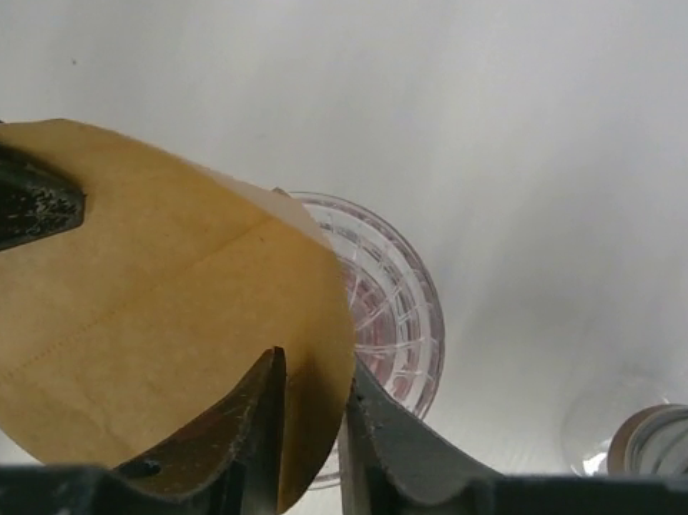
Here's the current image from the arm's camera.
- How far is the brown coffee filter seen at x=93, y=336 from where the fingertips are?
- roughly 64 millimeters
